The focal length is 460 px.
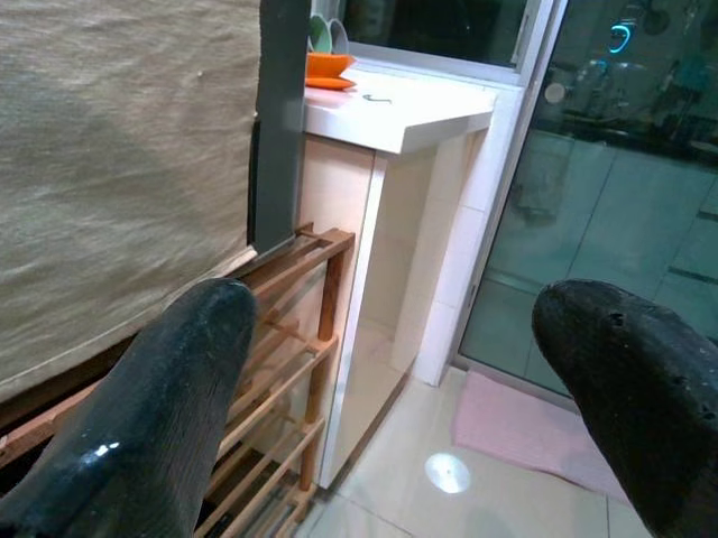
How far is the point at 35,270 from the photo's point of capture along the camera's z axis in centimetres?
26.0

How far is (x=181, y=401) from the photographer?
0.211 ft

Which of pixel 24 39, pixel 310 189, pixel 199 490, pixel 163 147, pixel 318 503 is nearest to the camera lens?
pixel 199 490

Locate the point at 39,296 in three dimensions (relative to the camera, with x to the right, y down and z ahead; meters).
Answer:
(-0.190, 0.018, 0.266)

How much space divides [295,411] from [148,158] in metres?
0.591

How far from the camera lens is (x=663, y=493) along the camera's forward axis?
0.069m

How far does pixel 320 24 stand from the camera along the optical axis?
2.884ft

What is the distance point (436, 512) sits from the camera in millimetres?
961

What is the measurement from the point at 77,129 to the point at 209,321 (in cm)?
24.1

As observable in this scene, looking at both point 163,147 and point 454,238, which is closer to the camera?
point 163,147

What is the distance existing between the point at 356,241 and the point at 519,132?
0.626 m

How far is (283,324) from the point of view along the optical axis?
28.80 inches

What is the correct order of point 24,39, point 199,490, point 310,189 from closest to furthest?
point 199,490 → point 24,39 → point 310,189

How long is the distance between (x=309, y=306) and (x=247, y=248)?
0.930 ft

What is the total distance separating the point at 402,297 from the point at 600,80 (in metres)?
0.702

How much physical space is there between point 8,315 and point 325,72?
742 millimetres

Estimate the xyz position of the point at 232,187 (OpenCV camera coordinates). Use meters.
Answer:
(-0.114, -0.070, 0.402)

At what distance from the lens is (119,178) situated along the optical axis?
29.1 cm

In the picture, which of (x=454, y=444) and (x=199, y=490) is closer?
(x=199, y=490)

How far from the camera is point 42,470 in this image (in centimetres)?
5.3

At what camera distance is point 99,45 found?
255mm

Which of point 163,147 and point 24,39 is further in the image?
point 163,147

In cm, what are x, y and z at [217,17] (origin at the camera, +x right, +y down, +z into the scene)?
(-10.4, -18.2, 32.6)
